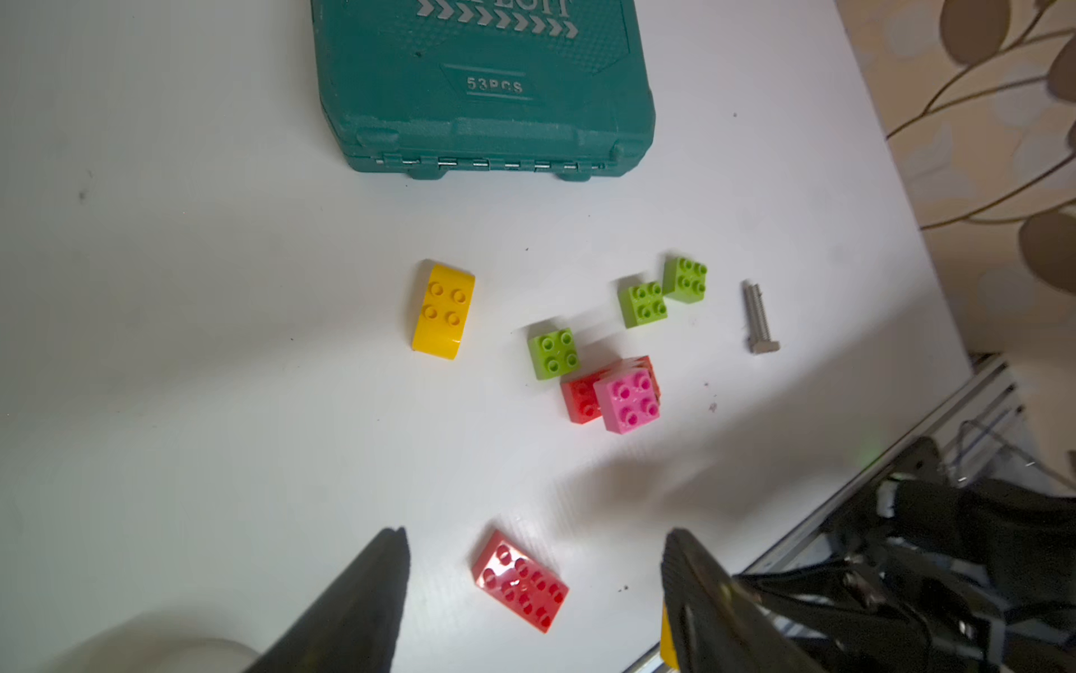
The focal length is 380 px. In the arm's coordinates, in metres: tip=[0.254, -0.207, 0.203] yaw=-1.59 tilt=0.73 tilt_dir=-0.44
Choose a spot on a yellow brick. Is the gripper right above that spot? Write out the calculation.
Yellow brick: pixel (450, 288)
Spot straight below the gripper: (446, 459)
Gap right in the picture ≈ -0.005 m
Gap up in the picture ≈ 0.112 m
Picture right, in the arm's axes = (cos(yaw), sin(yaw)) = (cos(-1.59), sin(-1.59)) = (-0.019, -1.000)
Picture up, in the arm's axes = (-sin(yaw), cos(yaw)) = (1.000, -0.019)
Move = gap right × picture right + gap up × picture up = -0.005 × (-0.019, -1.000) + 0.112 × (1.000, -0.019) = (0.112, 0.003) m
Goal = tip + move = (0.254, -0.207) + (0.112, 0.003) = (0.366, -0.204) m
Length of the move = √(0.112² + 0.003²) = 0.112 m
Lined up (within 0.02 m)? 0.112 ≥ 0.02, so no
